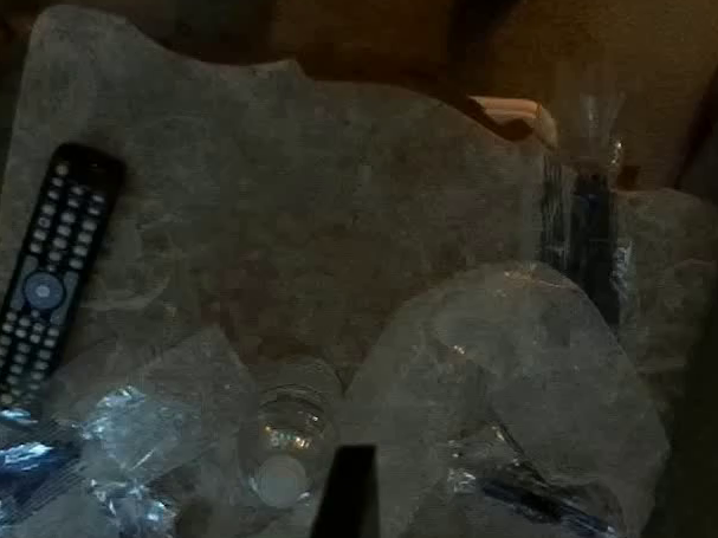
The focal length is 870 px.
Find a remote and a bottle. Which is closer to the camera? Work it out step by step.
Remote: at (82, 181), depth: about 59.9 cm
Bottle: at (286, 451), depth: about 50.4 cm
Comparison: 50.4 < 59.9
Answer: bottle
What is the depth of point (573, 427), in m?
0.697
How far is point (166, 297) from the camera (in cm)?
64.5
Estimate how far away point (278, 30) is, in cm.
113.9
